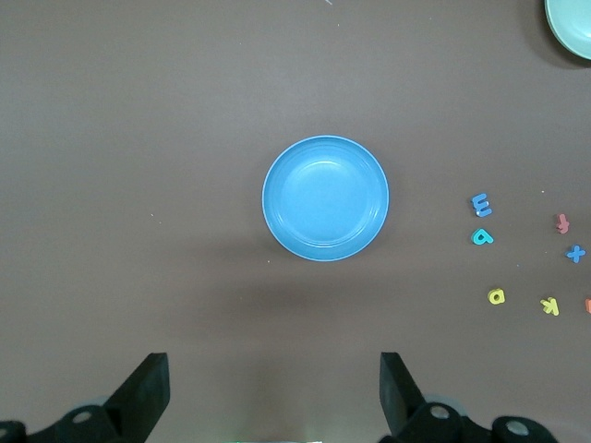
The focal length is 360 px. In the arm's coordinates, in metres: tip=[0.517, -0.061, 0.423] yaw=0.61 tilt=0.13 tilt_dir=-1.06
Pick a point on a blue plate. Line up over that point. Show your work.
Blue plate: at (325, 188)
Going straight down, the gripper lands at: (295, 206)
Gap right in the image ≈ 0.049 m
Gap up in the image ≈ 0.028 m
Image right, in the arm's axes = (cos(yaw), sin(yaw)) = (cos(0.61), sin(0.61)) = (0.820, 0.573)
Image up, in the arm's axes = (-sin(yaw), cos(yaw)) = (-0.573, 0.820)
Move = gap right × image right + gap up × image up = 0.049 × (0.820, 0.573) + 0.028 × (-0.573, 0.820) = (0.024, 0.051) m
Target = tip + move = (0.517, -0.061) + (0.024, 0.051) = (0.541, -0.010) m
Length of the move = √(0.024² + 0.051²) = 0.056 m
Lined up to begin with (within 0.02 m)? 0.056 ≥ 0.02, so no
